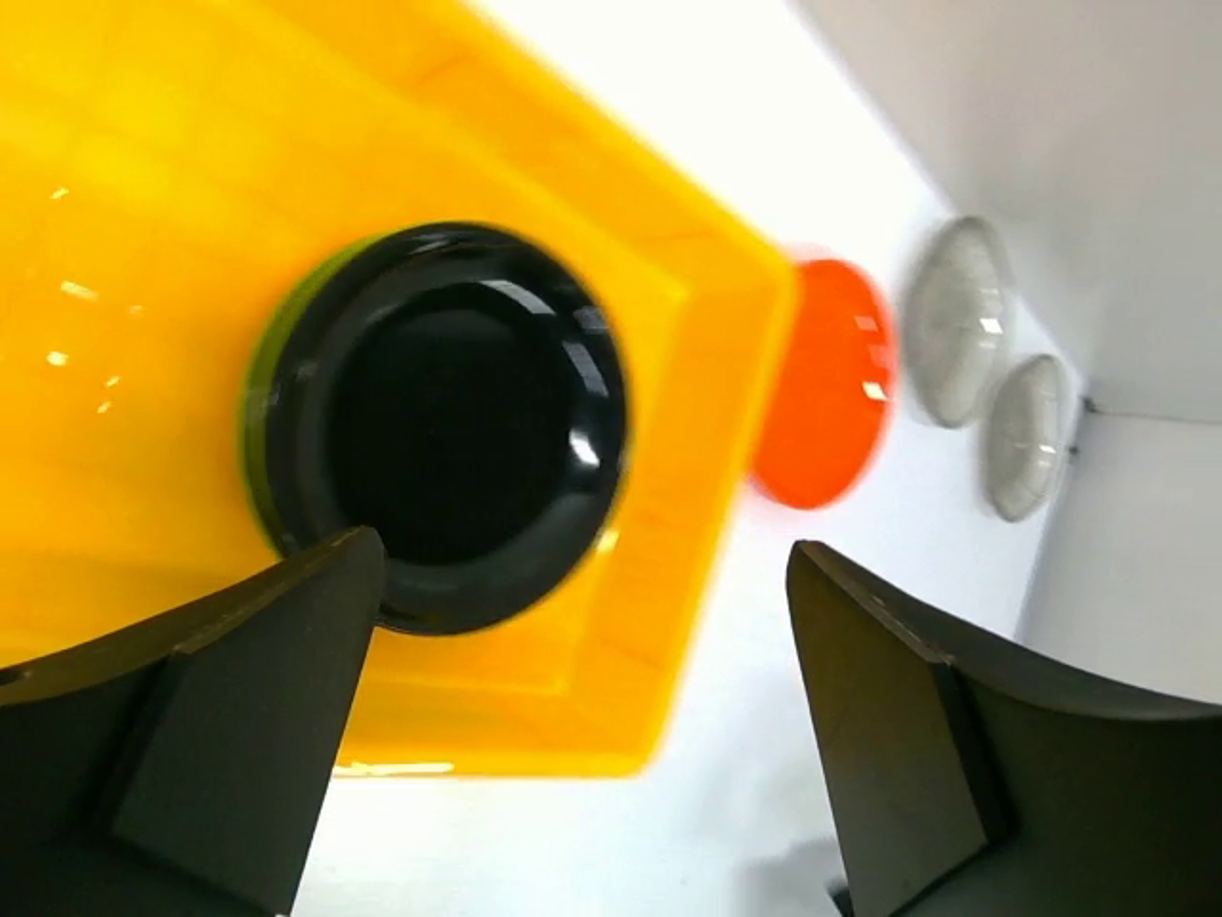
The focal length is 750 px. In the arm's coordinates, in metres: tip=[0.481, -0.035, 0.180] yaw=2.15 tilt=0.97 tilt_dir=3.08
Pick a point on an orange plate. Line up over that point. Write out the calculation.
Orange plate: pixel (829, 411)
Where the gripper would land: (339, 470)
Offset right in the picture ≈ 0.327 m
Offset up in the picture ≈ -0.001 m
Picture right, in the arm's axes = (cos(yaw), sin(yaw)) = (cos(2.15), sin(2.15)) = (-0.547, 0.837)
Picture up, in the arm's axes = (-sin(yaw), cos(yaw)) = (-0.837, -0.547)
Move = offset right × picture right + offset up × picture up = 0.327 × (-0.547, 0.837) + (-0.001) × (-0.837, -0.547) = (-0.178, 0.274) m
New position = tip + move = (0.481, -0.035) + (-0.178, 0.274) = (0.303, 0.239) m
Distance to move = √((-0.178)² + 0.274²) = 0.327 m
Lined up to begin with (within 0.02 m)? 0.327 ≥ 0.02, so no
